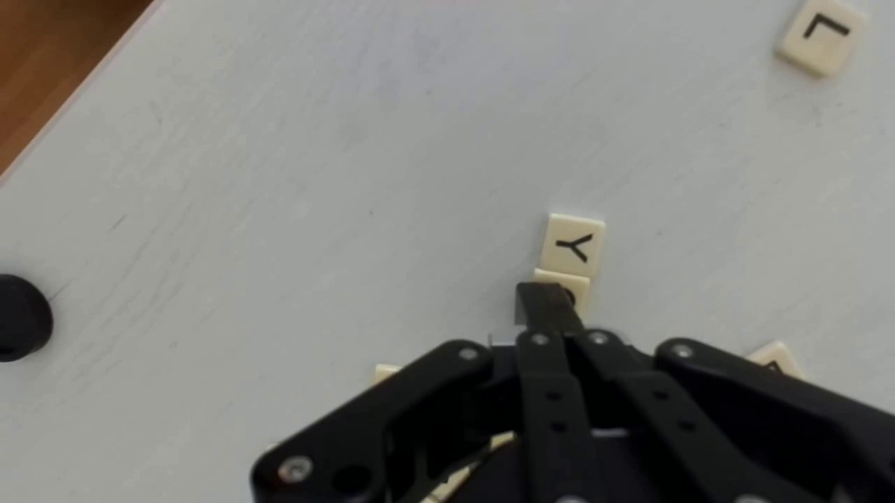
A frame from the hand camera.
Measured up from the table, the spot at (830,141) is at 0.0 cm.
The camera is 17.0 cm above the table.
